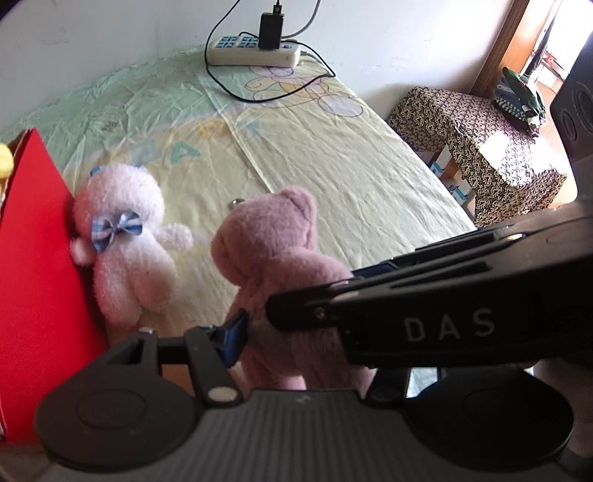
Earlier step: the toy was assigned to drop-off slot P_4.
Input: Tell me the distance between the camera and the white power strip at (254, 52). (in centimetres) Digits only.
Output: 38
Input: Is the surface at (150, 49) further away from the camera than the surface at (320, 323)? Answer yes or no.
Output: Yes.
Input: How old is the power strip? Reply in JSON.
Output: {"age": null, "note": "can't tell from the photo"}
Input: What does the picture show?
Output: A black gripper is at a pink stuffed bear on a cloth-covered table, with another plush toy, a red object and a power strip nearby.
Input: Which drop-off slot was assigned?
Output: Slot P_4
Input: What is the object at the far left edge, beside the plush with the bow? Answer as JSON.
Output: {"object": "red box-like object"}
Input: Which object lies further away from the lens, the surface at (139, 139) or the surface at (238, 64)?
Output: surface at (238, 64)
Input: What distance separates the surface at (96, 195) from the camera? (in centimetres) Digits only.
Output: 15
